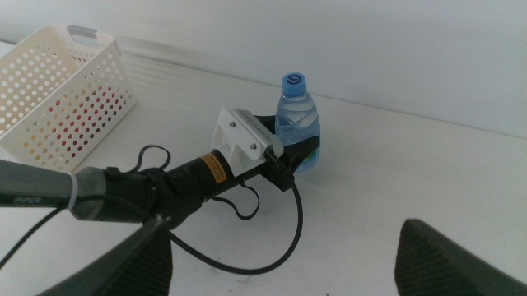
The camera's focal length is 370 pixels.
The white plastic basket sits 22 inches from the camera.
